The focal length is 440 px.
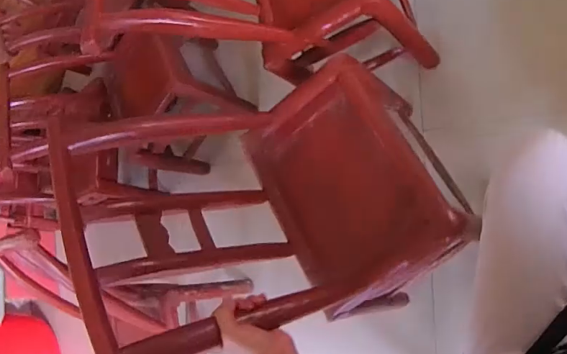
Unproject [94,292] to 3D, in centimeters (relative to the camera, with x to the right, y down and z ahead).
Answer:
(-23.6, 13.4, 48.7)

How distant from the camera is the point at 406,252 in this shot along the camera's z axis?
59.3 centimetres

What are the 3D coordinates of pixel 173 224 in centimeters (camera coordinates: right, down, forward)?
(-15.8, 6.6, 61.0)

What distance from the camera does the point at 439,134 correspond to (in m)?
0.89

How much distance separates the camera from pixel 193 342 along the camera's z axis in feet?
1.56

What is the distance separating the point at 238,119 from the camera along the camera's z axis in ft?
2.70

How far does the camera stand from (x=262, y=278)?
1.22m

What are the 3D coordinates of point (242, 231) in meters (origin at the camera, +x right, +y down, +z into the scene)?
(-0.111, 0.142, 1.172)

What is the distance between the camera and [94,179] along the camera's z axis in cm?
122.5

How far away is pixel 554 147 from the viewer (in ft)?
1.30

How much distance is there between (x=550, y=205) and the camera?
0.39m

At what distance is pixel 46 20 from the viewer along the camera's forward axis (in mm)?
1784
